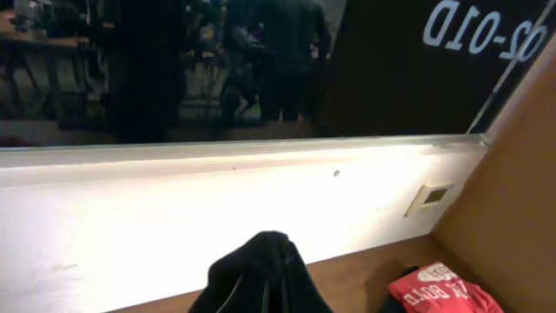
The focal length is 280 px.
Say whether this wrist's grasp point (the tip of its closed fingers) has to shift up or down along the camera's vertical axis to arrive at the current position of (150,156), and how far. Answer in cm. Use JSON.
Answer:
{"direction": "up", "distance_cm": 3.4}

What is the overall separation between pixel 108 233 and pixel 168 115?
230 mm

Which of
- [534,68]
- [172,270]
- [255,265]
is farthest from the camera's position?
[534,68]

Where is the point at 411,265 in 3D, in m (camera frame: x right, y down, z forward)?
(0.421, 0.345, 0.890)

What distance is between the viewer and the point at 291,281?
67 mm

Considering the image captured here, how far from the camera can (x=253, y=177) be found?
0.54m

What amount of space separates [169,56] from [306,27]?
0.766 ft

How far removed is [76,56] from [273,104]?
1.045 ft

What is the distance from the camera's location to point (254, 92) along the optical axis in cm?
52.1

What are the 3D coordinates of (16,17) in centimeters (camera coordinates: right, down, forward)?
(-33.0, -17.5, 35.3)

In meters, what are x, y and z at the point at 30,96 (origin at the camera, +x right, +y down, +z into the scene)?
(-0.354, -0.086, 0.398)

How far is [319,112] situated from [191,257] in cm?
41.3

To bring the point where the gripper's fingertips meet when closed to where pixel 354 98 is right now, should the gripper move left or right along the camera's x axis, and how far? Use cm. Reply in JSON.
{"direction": "right", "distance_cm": 16.6}

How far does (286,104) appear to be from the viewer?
0.56 meters

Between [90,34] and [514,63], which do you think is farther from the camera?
[514,63]

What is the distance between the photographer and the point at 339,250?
2.756 feet

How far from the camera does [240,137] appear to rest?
1.843 ft

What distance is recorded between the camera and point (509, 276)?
2.678ft

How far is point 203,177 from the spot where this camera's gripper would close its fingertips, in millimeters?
422

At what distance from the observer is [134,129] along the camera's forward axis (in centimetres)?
47.4

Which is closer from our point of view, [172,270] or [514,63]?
[172,270]

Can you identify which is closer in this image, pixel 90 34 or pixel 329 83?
pixel 90 34

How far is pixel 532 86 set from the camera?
0.74m

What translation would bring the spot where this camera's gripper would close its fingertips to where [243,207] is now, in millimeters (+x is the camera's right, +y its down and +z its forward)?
(-70, 69, 480)

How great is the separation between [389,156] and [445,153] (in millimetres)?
205

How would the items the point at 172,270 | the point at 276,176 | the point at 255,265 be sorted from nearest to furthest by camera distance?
the point at 255,265 → the point at 276,176 → the point at 172,270

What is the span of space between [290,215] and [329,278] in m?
0.27
